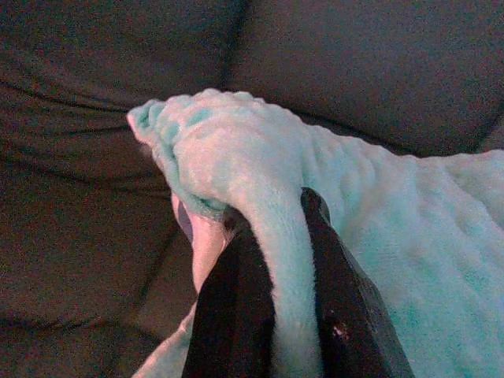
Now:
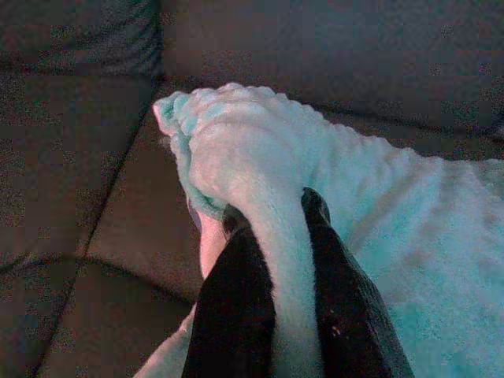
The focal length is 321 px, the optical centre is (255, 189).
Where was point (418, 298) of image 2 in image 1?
moved
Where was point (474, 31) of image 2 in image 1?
hidden
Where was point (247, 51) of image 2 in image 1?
hidden
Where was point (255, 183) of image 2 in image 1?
moved
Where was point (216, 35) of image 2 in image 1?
hidden
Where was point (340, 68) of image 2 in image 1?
hidden
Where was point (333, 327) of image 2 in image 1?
on the gripper
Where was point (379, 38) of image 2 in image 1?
hidden
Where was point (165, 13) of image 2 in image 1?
hidden
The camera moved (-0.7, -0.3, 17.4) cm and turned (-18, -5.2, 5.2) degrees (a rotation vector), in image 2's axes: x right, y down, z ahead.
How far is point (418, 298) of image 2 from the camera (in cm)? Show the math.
Same point in image 1: it moved, so can't triangulate
Depth ≈ 9.3 cm
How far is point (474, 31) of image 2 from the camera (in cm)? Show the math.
Same point in image 1: hidden, so can't triangulate
Depth ≈ 38.2 cm
